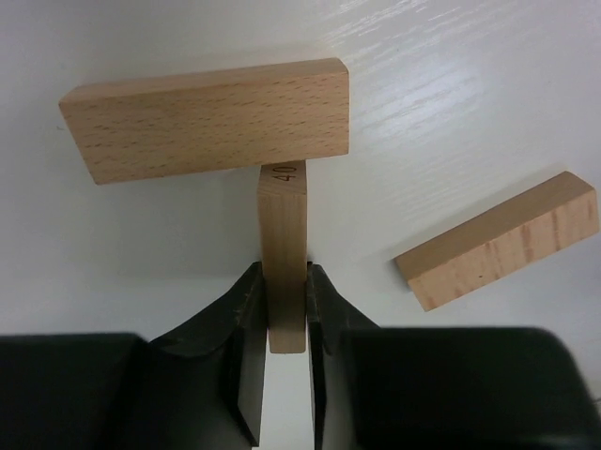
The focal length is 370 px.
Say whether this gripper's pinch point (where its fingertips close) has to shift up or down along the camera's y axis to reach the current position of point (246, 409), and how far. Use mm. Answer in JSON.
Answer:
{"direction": "down", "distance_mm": 22}

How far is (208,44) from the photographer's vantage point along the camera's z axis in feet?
0.33

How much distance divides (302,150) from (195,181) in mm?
40

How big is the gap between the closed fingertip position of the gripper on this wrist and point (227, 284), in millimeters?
26

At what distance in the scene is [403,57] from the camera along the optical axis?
108 mm

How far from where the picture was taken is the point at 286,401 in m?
0.21

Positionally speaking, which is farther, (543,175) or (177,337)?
(543,175)

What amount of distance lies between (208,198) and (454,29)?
9.3cm

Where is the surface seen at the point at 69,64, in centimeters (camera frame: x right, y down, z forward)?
(-6.3, -4.4, 9.9)

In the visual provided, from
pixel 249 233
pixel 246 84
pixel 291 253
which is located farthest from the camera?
pixel 249 233

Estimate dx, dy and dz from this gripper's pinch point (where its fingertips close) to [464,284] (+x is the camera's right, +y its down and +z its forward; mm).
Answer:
(73, 6, 3)

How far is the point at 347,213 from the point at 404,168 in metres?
0.03

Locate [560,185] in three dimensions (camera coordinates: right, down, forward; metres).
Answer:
(0.097, -0.015, 0.138)

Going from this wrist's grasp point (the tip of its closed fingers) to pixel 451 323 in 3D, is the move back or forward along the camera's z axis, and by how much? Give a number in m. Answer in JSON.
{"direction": "forward", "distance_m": 0.039}

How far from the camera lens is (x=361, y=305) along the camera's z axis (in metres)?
0.17

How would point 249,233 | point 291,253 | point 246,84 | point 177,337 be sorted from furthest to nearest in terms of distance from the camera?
point 249,233, point 291,253, point 246,84, point 177,337

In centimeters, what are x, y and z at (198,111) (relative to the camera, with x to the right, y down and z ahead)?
(-2.8, -3.1, 9.9)

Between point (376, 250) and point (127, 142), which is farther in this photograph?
point (376, 250)

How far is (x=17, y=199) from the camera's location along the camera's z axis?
12.0cm

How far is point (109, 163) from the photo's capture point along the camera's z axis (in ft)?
0.34

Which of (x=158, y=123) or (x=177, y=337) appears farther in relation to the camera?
(x=158, y=123)

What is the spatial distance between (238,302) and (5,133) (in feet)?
0.28

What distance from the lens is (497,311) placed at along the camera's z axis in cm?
18.7

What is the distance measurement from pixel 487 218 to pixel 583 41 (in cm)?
6.4

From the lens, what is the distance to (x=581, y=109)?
12.5 cm

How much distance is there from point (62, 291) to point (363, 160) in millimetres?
128

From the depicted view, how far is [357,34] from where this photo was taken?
0.10m
